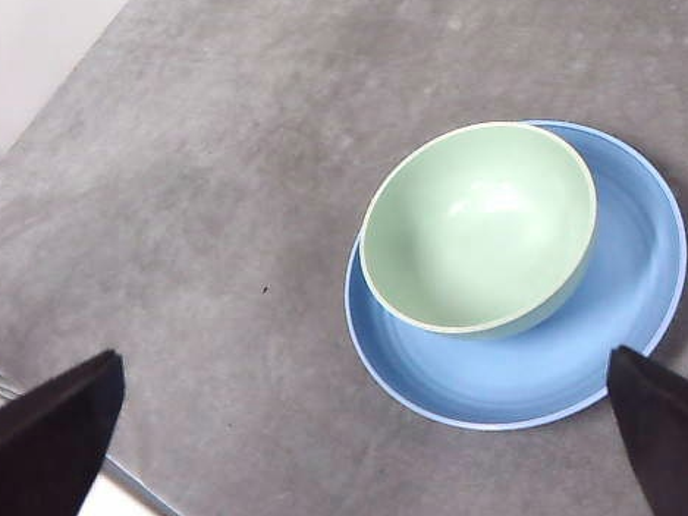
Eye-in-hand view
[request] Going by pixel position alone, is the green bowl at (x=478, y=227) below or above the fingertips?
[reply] Above.
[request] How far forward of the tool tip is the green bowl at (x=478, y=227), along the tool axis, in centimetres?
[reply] 28.5 centimetres.
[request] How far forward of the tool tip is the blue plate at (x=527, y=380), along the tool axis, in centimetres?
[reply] 19.6 centimetres.
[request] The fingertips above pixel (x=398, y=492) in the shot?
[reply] Yes.
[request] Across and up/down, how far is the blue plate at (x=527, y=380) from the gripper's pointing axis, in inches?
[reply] Right by 3.4 inches / down by 5.6 inches.
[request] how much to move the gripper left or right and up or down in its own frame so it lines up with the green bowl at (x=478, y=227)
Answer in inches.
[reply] Right by 2.8 inches / down by 3.6 inches.
